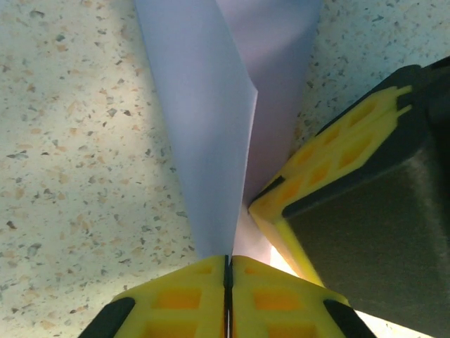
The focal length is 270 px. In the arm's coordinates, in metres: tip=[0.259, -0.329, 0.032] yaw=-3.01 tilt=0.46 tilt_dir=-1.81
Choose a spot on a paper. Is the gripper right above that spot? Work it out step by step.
Paper: at (228, 59)
Where the gripper would land: (223, 257)
Offset right in the image ≈ 0.000 m
Offset up in the image ≈ 0.072 m
Image right, in the arm's axes = (cos(yaw), sin(yaw)) = (cos(-3.01), sin(-3.01)) = (-0.991, -0.131)
Image up, in the arm's axes = (-sin(yaw), cos(yaw)) = (0.131, -0.991)
Move = offset right × image right + offset up × image up = 0.000 × (-0.991, -0.131) + 0.072 × (0.131, -0.991) = (0.009, -0.071) m
Goal = tip + move = (0.259, -0.329) + (0.009, -0.071) = (0.268, -0.400) m
Length of the move = √(0.009² + (-0.071)²) = 0.072 m
Lined up (within 0.02 m)? 0.072 ≥ 0.02, so no
